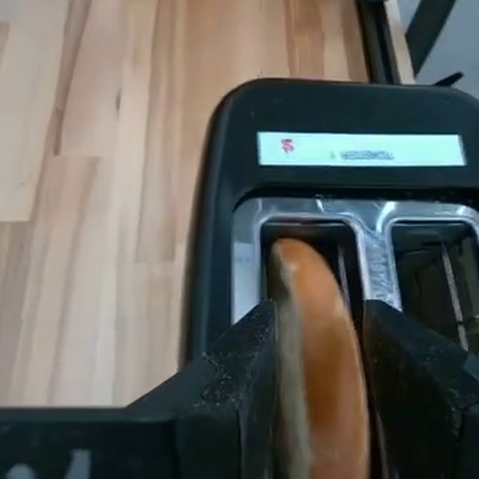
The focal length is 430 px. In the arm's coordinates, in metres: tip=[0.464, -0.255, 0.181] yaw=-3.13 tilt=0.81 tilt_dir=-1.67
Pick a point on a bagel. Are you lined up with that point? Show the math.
Bagel: at (318, 349)
Where the gripper would land, going straight down: (322, 320)
Gap right in the image ≈ 0.000 m
Gap up in the image ≈ -0.007 m
Image right, in the arm's axes = (cos(yaw), sin(yaw)) = (cos(-3.13), sin(-3.13)) = (-1.000, -0.012)
Image up, in the arm's axes = (-sin(yaw), cos(yaw)) = (0.012, -1.000)
Move = gap right · image right + gap up · image up = 0.000 · (-1.000, -0.012) + (-0.007) · (0.012, -1.000) = (0.000, 0.007) m
New position = tip + move = (0.464, -0.255) + (0.000, 0.007) = (0.464, -0.248) m
Distance to move = √(0.000² + 0.007²) = 0.007 m
Lined up (within 0.02 m)? 0.007 < 0.02, so yes
